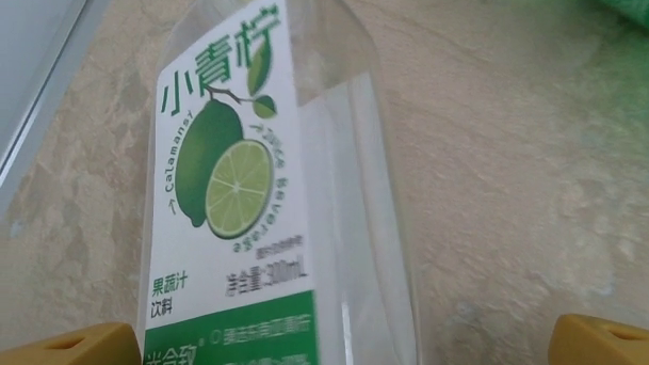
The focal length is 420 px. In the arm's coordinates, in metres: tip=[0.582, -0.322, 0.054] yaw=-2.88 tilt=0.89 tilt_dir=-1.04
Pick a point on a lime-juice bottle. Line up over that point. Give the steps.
Lime-juice bottle: at (280, 335)
Going straight down, the gripper lands at: (340, 335)
Gap right in the picture ~ -0.005 m
Gap up in the picture ~ -0.001 m
Picture right, in the arm's axes = (cos(yaw), sin(yaw)) = (cos(-2.88), sin(-2.88)) = (-0.966, -0.259)
Picture up, in the arm's axes = (-sin(yaw), cos(yaw)) = (0.259, -0.966)
Move = gap right * picture right + gap up * picture up = -0.005 * (-0.966, -0.259) + (-0.001) * (0.259, -0.966) = (0.005, 0.002) m
Target = tip + move = (0.582, -0.322) + (0.005, 0.002) = (0.587, -0.320) m
Length of the move = sqrt(0.005**2 + 0.002**2) = 0.005 m
Lined up already (within 0.02 m)? 0.005 < 0.02, so yes
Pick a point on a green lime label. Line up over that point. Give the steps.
Green lime label: at (230, 274)
Going straight down, the gripper lands at: (340, 335)
Gap right in the picture ~ -0.019 m
Gap up in the picture ~ 0.011 m
Picture right, in the arm's axes = (cos(yaw), sin(yaw)) = (cos(-2.88), sin(-2.88)) = (-0.966, -0.259)
Picture up, in the arm's axes = (-sin(yaw), cos(yaw)) = (0.259, -0.966)
Move = gap right * picture right + gap up * picture up = -0.019 * (-0.966, -0.259) + 0.011 * (0.259, -0.966) = (0.021, -0.006) m
Target = tip + move = (0.582, -0.322) + (0.021, -0.006) = (0.603, -0.328) m
Length of the move = sqrt(0.021**2 + (-0.006)**2) = 0.022 m
Lined up already (within 0.02 m)? 0.022 >= 0.02, so no
